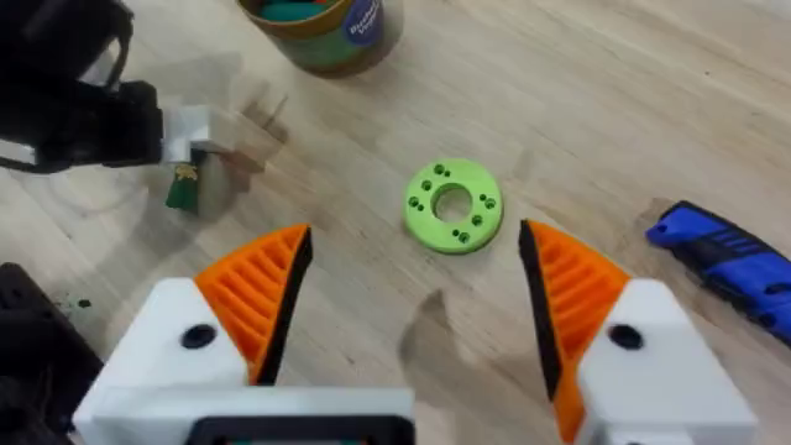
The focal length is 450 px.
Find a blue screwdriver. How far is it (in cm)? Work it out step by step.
Location: (724, 252)
Edge pixels: (715, 293), (756, 237)
Span in pixels = sqrt((756 - 715)**2 + (293 - 237)**2) = 69 px
True span ~ 5.1 cm
Depth = focal length * true span / span in pixels = 450 * 5.1 / 69 = 33.3 cm
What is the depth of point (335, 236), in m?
0.445
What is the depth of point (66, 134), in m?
0.332
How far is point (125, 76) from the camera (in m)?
0.559
